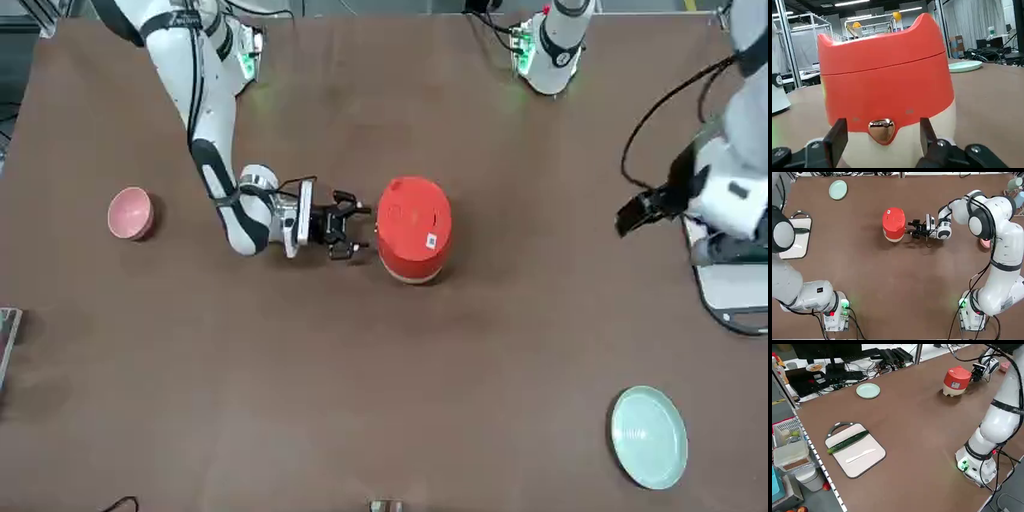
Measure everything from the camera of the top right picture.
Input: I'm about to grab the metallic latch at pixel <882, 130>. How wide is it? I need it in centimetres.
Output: 2.5
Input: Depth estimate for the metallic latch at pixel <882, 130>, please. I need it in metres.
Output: 0.169
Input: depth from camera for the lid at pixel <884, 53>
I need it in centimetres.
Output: 17.0
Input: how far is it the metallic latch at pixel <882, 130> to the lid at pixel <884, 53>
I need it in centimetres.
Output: 7.3
